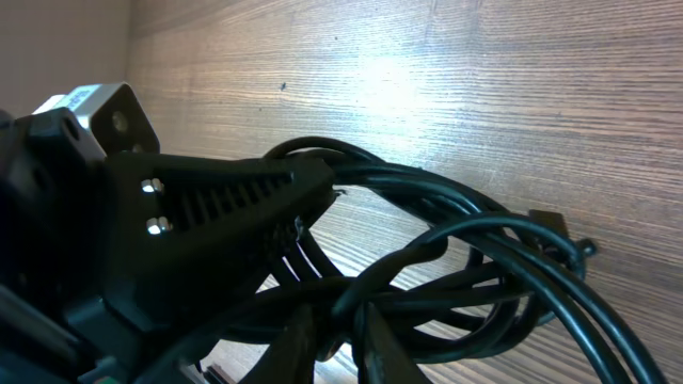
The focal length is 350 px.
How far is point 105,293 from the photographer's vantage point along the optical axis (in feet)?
0.260

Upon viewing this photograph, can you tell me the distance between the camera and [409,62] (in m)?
0.283

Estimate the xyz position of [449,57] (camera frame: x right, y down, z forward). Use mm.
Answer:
(85, -102, 262)

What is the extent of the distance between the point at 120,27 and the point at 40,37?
0.412 ft

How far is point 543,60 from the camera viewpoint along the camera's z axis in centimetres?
22.3

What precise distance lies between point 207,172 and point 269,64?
0.308 m

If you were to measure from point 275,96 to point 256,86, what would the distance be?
0.038 metres

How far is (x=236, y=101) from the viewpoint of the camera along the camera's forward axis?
43.5cm

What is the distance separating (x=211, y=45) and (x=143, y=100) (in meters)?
0.228

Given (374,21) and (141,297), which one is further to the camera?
(374,21)

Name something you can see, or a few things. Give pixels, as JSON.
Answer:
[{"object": "cables", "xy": [427, 268]}]

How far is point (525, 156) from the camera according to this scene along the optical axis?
228 mm

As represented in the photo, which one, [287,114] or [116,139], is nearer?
[116,139]

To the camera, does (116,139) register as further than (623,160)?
No

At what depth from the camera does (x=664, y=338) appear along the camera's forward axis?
0.607 feet

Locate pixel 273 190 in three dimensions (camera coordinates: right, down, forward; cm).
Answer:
(-2.3, 0.0, 12.3)

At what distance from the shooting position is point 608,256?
0.200m

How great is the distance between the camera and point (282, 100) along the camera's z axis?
0.381 meters
